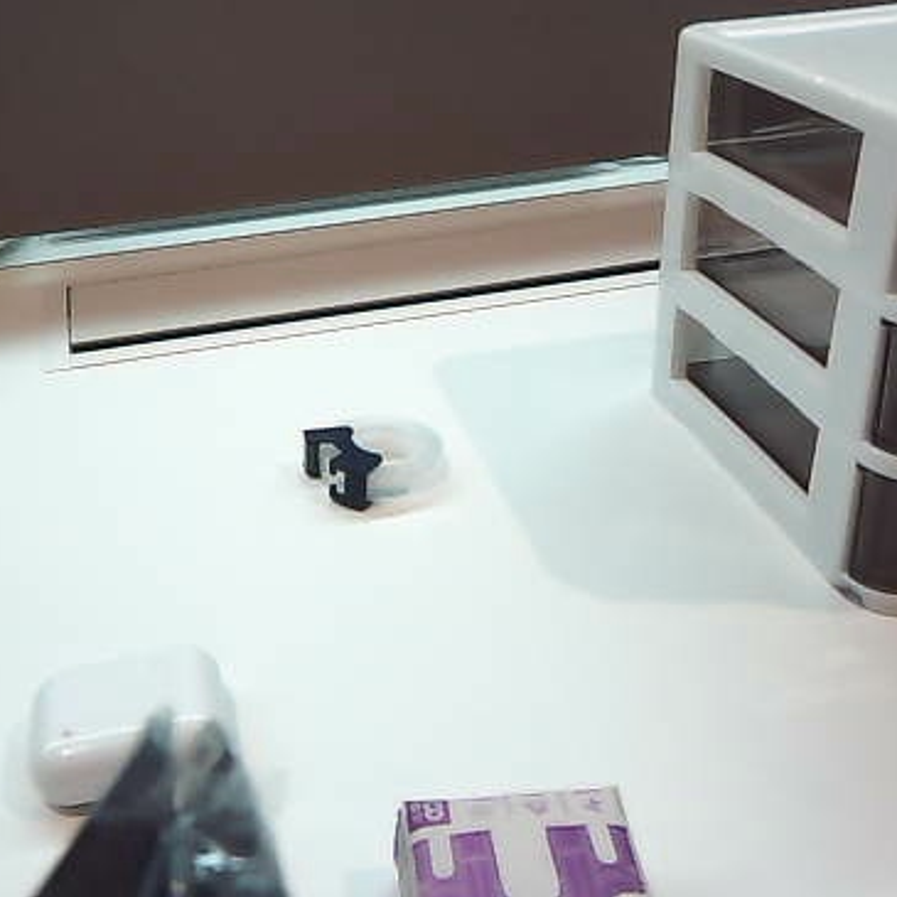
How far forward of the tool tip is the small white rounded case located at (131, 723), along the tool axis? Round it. Approx. 15 cm
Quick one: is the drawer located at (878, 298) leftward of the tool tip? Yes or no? No
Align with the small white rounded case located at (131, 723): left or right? Left
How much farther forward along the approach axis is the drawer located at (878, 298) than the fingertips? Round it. Approx. 23 cm
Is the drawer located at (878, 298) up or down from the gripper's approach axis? Down
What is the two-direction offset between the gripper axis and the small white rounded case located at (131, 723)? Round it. Left: 4 cm, down: 17 cm
